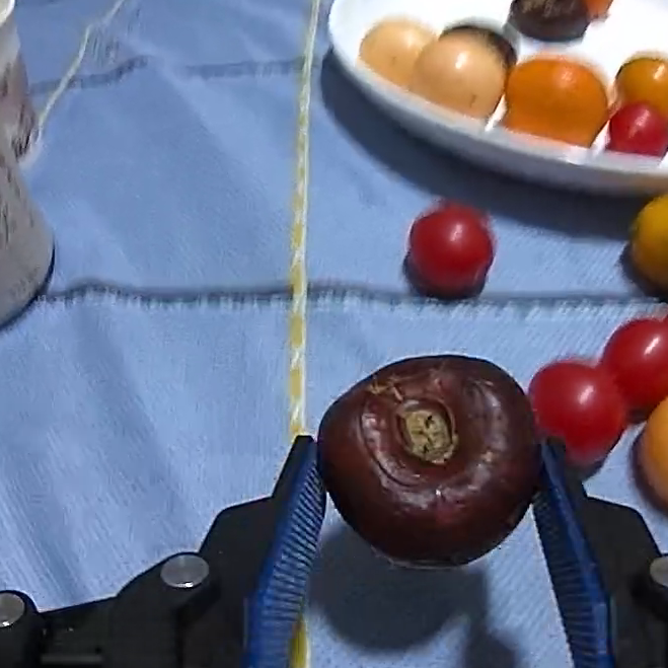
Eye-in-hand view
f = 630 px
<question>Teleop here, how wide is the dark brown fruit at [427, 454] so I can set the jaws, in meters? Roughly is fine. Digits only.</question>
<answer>0.04</answer>
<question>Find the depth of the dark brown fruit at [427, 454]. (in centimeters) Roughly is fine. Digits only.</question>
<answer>11</answer>
